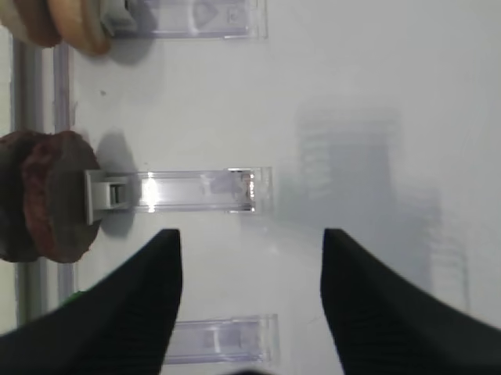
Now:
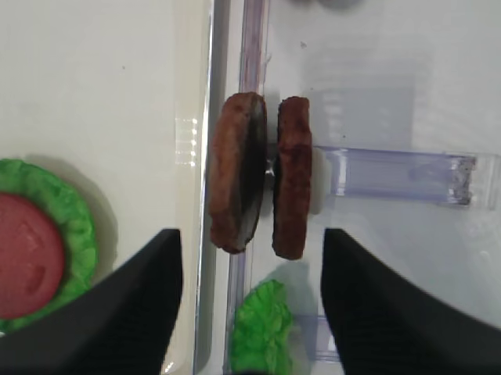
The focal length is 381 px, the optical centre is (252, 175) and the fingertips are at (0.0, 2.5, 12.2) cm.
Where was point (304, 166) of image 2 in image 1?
[37, 179]
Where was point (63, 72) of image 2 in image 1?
out of view
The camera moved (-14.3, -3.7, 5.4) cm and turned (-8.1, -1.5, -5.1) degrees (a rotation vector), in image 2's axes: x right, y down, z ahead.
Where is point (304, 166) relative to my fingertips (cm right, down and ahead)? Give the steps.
Same point in image 1: (37, 179)
Lens distortion: small
Without the rotation = (37, 179) rotated by (8.1, 1.5, 5.1) degrees = (50, 106)
Disparity in x = 50 - 304 = -254 px
Pixels from centre = 50 - 252 = -202 px
Depth = (focal length × move right - pixels from centre × move ahead) / disparity = (381 × (-14.3) - (-202) × 5.4) / (-254) = (-5448.3 - (-1090.8)) / (-254) = -4357.5 / (-254) = 17.2 cm
Right of the camera = (x - centre x) × depth / focal length = (304 - 252) × 17.2 / 381 = 2.3 cm
Down from the camera = (y - centre y) × depth / focal length = (166 - 175) × 17.2 / 381 = -0.4 cm
From the fingertips = (right, down, depth) - fingertips = (2.3, -0.4, 17.2) - (0.0, 2.5, 12.2) = (2.3, -2.9, 5.0) cm
Between the fingers? no
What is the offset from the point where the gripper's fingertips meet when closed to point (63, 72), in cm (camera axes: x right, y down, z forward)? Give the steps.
Same point in image 1: out of view, so can't triangulate
Depth ≈ 26.4 cm
Right of the camera ≈ -12.9 cm
Down from the camera ≈ -7.1 cm
From the fingertips = (right, down, depth) - fingertips = (-12.9, -7.1, 26.4) - (0.0, 2.5, 12.2) = (-12.9, -9.6, 14.2) cm
Between the fingers? no
